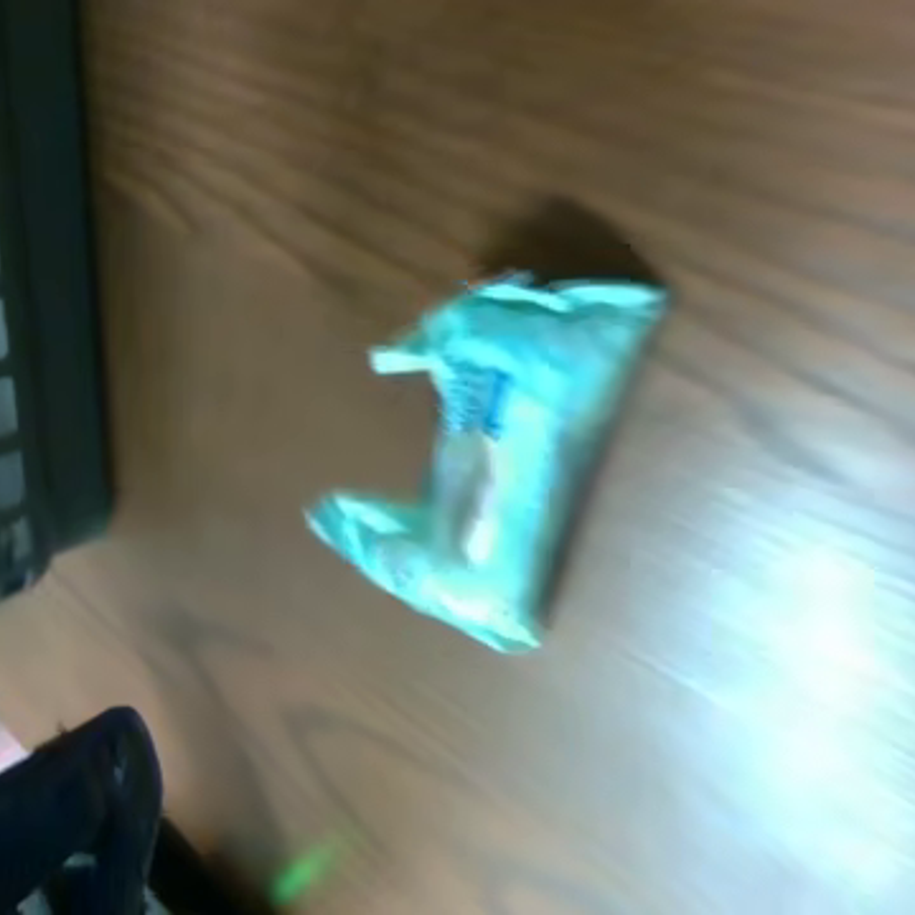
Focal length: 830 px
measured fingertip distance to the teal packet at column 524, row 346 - 14 cm
